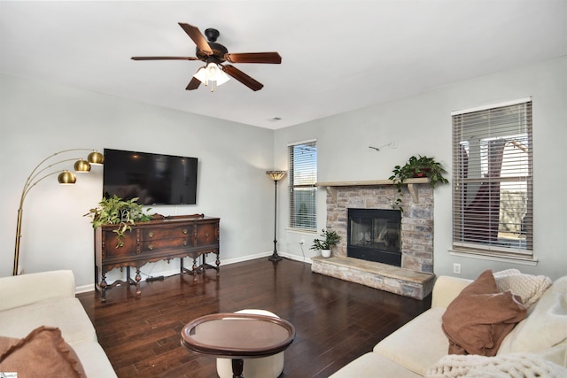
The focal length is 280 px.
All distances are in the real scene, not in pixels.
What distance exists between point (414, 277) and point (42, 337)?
3.64 meters

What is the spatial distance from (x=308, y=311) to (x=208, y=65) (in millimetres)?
2661

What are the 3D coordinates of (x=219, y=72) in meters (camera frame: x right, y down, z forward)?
(-0.55, -1.00, 2.43)

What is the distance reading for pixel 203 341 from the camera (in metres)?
1.69

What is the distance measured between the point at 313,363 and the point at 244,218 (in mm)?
3580

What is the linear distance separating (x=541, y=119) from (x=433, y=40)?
155 centimetres

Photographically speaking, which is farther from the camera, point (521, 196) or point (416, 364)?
point (521, 196)

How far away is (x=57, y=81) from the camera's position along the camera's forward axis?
3564 millimetres

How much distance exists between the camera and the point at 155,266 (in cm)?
439

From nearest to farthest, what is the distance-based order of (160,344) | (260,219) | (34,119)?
(160,344), (34,119), (260,219)

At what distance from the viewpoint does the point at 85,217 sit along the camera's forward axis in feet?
12.6

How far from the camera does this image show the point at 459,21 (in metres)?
2.32

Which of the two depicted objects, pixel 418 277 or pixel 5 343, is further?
pixel 418 277

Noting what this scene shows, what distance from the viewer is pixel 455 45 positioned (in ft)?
8.83

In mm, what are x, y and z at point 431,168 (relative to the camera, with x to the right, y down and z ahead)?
(1931, -265, 3709)

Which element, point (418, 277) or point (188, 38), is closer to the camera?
point (188, 38)

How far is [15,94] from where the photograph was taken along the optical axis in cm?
337

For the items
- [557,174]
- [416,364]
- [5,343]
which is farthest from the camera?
[557,174]

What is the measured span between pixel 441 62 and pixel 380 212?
86.3 inches

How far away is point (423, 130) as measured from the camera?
3908 millimetres

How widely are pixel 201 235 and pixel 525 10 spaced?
435 centimetres

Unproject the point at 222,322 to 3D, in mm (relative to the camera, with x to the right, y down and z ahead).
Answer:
(-427, 942, 2006)

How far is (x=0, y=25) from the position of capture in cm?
235
